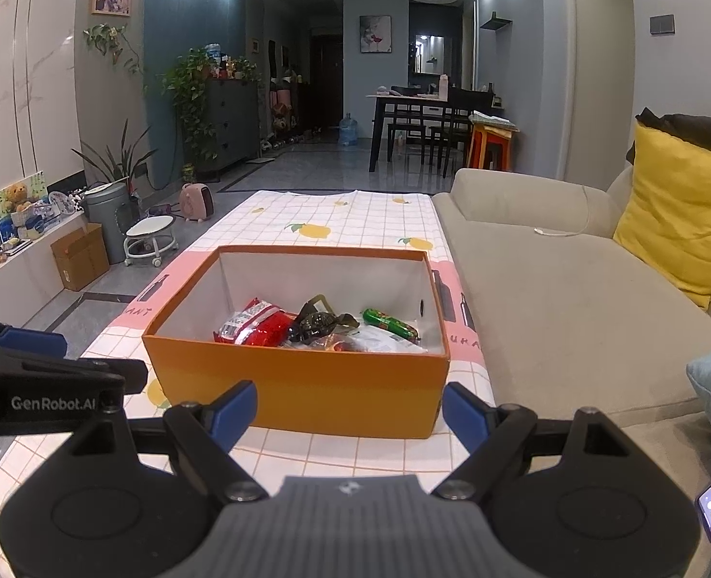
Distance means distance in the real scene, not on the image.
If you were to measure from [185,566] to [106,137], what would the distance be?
2554mm

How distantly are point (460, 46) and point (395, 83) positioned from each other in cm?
110.8

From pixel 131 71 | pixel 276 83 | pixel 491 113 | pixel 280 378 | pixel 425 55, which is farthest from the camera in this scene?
pixel 276 83

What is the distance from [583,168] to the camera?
2.119 m

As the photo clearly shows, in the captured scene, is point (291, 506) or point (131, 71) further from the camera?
point (131, 71)

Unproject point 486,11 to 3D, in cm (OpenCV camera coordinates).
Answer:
(139.2, -296.8, 281.5)

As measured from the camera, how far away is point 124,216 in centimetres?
153.4

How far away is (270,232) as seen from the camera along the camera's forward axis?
80.9 centimetres

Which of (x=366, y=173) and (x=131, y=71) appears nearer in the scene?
(x=131, y=71)

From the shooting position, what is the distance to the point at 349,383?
0.302 m

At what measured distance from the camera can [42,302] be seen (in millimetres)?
1209

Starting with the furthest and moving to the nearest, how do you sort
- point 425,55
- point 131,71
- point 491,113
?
point 425,55
point 491,113
point 131,71

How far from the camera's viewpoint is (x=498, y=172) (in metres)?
1.078

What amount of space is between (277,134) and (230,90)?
185.5 cm

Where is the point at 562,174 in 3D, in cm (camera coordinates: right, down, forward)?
(147.3, -82.8, 218.3)

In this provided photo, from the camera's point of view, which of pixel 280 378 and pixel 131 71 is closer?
pixel 280 378

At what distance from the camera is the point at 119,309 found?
47.73 inches

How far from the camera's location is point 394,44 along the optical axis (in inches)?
160.41

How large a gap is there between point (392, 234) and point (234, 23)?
3905mm

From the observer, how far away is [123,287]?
53.63 inches

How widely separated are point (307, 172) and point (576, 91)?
2.379m

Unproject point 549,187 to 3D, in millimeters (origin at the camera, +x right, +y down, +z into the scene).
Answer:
(618, -327, 1005)

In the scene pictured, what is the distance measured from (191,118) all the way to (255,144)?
1.180 m
